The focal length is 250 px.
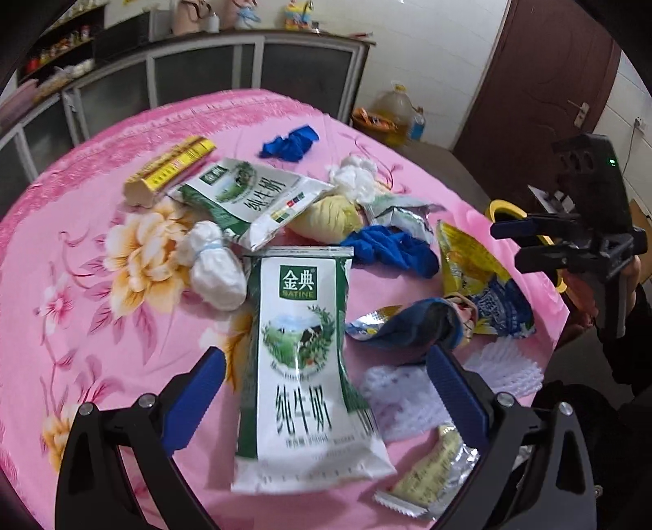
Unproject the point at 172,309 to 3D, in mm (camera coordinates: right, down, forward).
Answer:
(-119, 25, 168)

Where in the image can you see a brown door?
(542, 82)

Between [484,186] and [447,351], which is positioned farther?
[484,186]

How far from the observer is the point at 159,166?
0.678ft

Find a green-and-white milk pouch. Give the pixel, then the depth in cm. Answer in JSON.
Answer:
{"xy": [302, 347], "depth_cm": 14.6}

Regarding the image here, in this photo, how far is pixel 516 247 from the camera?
11.62 inches

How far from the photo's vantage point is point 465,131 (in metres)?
1.67

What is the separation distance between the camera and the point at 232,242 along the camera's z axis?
0.576 feet

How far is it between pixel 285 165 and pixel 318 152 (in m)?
0.07

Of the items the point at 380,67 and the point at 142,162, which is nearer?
the point at 142,162

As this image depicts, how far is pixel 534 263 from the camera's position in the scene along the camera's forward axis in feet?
0.43

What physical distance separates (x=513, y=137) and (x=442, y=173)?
0.66m

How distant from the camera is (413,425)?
0.389ft

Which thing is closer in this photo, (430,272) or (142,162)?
(430,272)

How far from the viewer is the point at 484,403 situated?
0.06 meters

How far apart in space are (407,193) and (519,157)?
1.67 meters

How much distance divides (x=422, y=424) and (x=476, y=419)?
7.2 centimetres

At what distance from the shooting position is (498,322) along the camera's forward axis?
188mm

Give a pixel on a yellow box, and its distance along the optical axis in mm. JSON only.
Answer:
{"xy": [171, 169], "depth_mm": 215}

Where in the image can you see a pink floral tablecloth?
(82, 245)

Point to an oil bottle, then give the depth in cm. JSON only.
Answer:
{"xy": [393, 110], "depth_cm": 143.2}

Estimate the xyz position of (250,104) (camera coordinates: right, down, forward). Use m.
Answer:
(-0.164, -0.377, 0.431)
